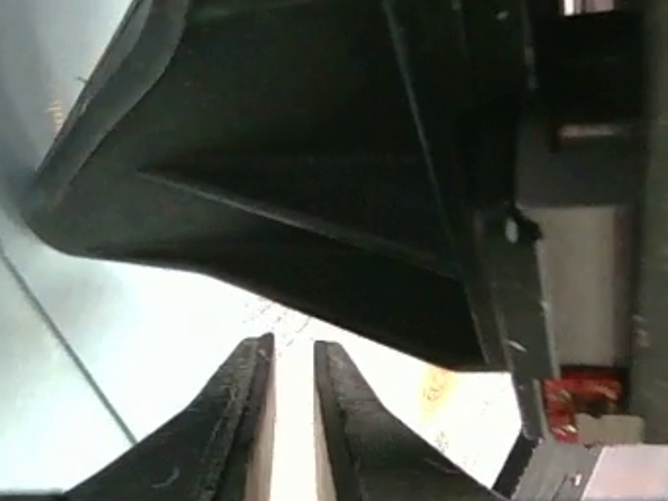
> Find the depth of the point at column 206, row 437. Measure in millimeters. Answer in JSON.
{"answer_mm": 95}
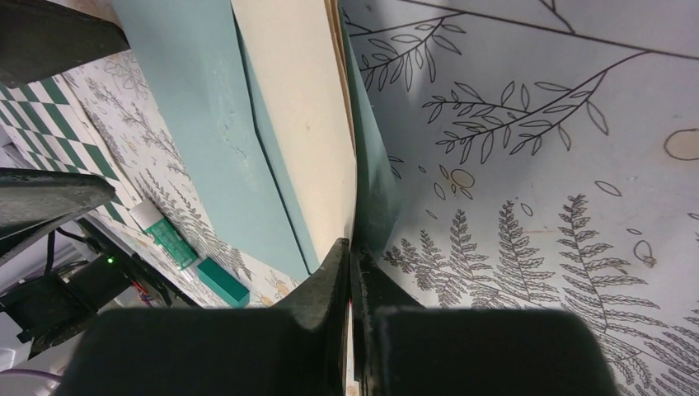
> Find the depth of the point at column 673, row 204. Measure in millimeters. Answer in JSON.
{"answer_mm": 89}
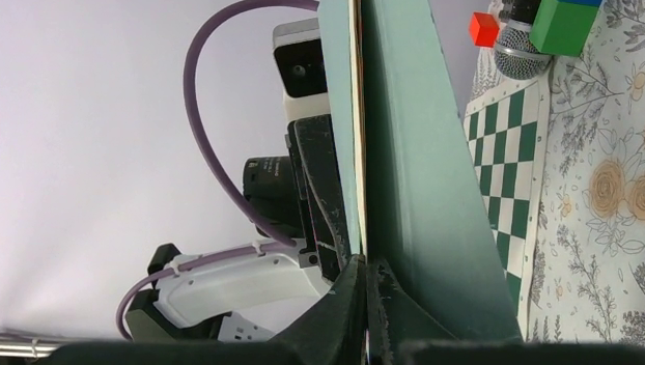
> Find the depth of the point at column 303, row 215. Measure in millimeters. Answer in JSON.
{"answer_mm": 301}
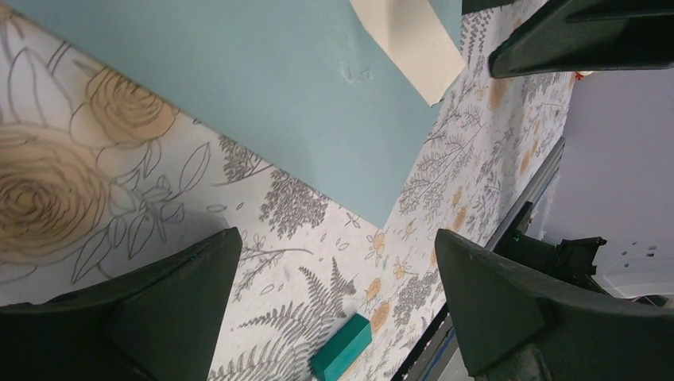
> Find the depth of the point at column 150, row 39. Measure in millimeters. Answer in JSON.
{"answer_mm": 107}
